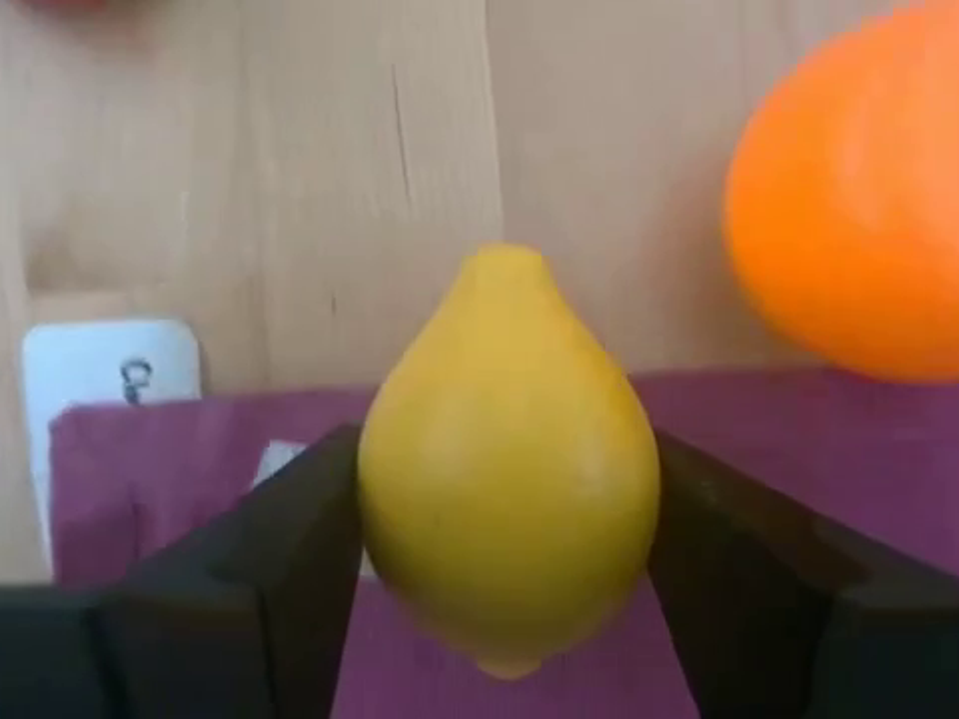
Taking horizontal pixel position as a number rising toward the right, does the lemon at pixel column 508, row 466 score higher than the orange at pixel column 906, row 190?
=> no
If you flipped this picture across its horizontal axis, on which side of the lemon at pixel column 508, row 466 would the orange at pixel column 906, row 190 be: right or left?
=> right
